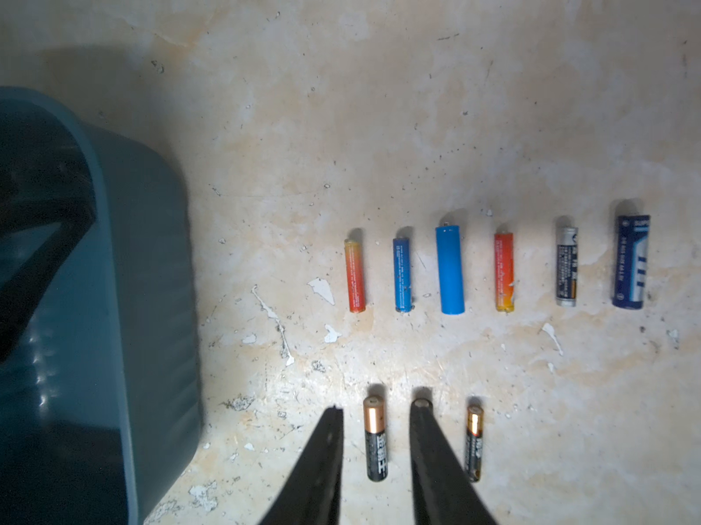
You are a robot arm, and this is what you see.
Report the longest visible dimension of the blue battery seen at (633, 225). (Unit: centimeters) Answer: 5 cm
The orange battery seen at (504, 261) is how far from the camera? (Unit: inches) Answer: 7 in
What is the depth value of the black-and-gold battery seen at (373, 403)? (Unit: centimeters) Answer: 19 cm
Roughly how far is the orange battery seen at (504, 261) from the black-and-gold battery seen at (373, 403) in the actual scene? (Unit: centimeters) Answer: 11 cm
